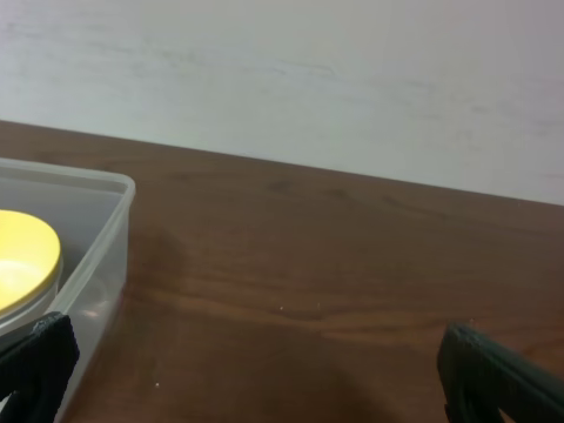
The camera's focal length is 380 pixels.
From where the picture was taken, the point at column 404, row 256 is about 44.5 cm away.
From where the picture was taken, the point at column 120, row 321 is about 29.7 cm away.
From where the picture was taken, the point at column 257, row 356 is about 29.3 cm away.
